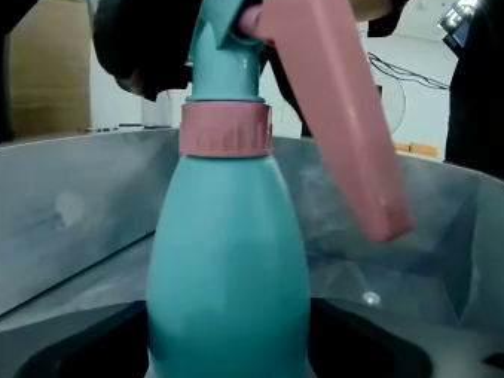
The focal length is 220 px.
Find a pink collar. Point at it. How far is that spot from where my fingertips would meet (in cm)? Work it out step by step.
Where the fingertips would meet: pixel (243, 294), depth: about 11.0 cm
Pink collar: pixel (225, 130), depth: about 6.0 cm
Forward = object depth - fingertip depth = 6.0 - 11.0 = -5.0 cm
Right of the fingertips: about -0.9 cm
Down from the fingertips: about -7.0 cm
Distance = sqrt(forward^2 + right^2 + down^2) = sqrt((-5.0)^2 + (-0.9)^2 + (-7.0)^2) = 8.6 cm
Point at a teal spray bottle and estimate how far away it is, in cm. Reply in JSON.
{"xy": [225, 304], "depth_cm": 5.9}
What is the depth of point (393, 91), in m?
2.323
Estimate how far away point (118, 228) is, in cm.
23.2
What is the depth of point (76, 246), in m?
0.188
